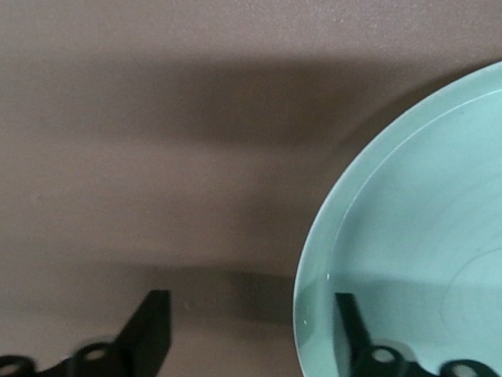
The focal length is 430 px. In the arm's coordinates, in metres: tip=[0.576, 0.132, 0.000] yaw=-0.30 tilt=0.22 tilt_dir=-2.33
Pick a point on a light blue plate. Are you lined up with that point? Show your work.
Light blue plate: at (473, 229)
Spot straight below the gripper: (255, 297)
Gap right in the image ≈ 0.082 m
Gap up in the image ≈ 0.033 m
Image right, in the arm's axes = (cos(yaw), sin(yaw)) = (cos(-0.30), sin(-0.30)) = (0.955, -0.296)
Image up, in the arm's axes = (-sin(yaw), cos(yaw)) = (0.296, 0.955)
Move = gap right × image right + gap up × image up = 0.082 × (0.955, -0.296) + 0.033 × (0.296, 0.955) = (0.088, 0.007) m
Goal = tip + move = (0.576, 0.132) + (0.088, 0.007) = (0.664, 0.139) m
Distance to move = √(0.088² + 0.007²) = 0.088 m
Lined up (within 0.02 m)? 0.088 ≥ 0.02, so no
